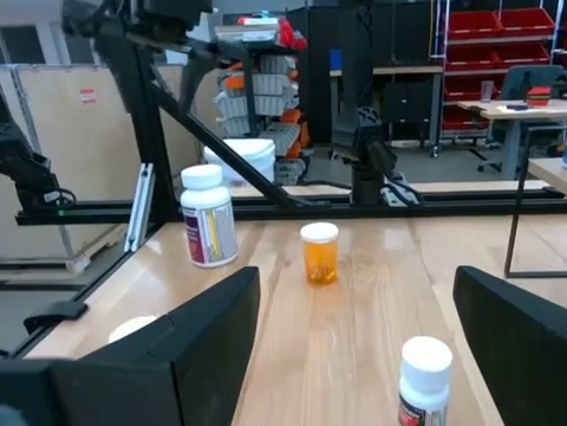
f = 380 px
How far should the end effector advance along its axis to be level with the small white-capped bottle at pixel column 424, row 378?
I'd say 9.9 centimeters.
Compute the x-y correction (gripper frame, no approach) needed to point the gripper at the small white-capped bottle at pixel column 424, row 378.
You'd move 5.7 centimeters to the right and 13.0 centimeters down.
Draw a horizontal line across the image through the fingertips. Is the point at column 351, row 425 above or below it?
The point at column 351, row 425 appears below the fingertips in the image.
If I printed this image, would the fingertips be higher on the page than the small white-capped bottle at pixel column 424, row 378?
Yes.
